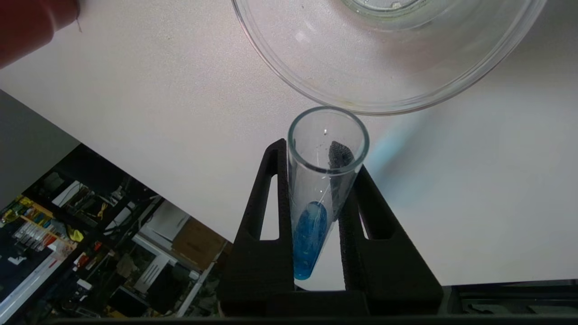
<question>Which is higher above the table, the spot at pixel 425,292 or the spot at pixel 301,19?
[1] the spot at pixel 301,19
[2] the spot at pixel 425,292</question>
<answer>2</answer>
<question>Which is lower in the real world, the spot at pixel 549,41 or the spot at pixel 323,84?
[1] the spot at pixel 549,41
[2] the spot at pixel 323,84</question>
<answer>1</answer>
